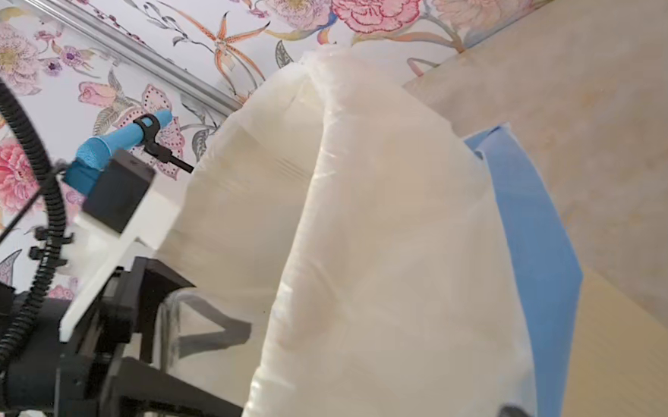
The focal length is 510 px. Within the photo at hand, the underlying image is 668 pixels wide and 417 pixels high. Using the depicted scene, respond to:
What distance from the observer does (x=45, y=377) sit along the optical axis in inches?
9.66

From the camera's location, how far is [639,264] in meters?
0.429

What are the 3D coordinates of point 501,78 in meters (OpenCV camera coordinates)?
(0.192, -0.149, 0.650)

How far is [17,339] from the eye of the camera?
238 millimetres

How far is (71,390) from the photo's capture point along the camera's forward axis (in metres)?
0.227

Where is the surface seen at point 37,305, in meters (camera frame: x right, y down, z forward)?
(-0.154, 0.047, 0.245)

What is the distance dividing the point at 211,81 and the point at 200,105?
0.205 ft

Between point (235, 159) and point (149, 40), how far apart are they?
26.73 inches

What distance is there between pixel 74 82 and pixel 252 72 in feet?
1.127

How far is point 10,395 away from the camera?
0.801ft

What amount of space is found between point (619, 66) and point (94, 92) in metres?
0.824

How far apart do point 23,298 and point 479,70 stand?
59.9 cm

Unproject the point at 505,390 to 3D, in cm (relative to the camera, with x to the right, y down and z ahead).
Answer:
(4.7, 4.9, 16.8)

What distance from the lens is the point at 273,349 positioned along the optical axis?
0.155 meters

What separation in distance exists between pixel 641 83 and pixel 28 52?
91.9 cm

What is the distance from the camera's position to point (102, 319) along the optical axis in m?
0.261

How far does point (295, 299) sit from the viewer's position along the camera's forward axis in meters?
0.160

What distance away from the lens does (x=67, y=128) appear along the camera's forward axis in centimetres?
86.7
